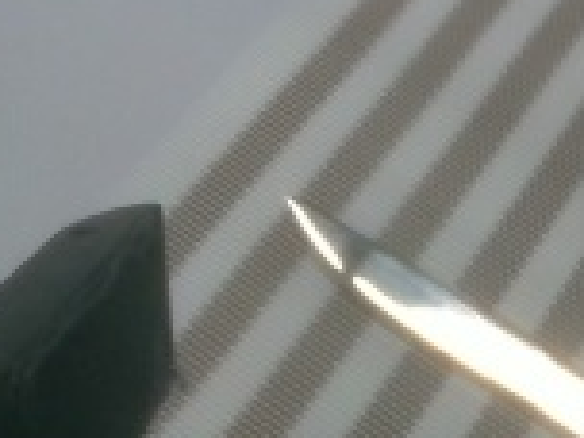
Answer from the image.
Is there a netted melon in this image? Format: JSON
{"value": false}
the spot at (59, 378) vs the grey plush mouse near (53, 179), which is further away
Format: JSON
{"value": null}
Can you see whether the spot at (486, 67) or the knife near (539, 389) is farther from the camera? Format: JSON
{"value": "spot at (486, 67)"}
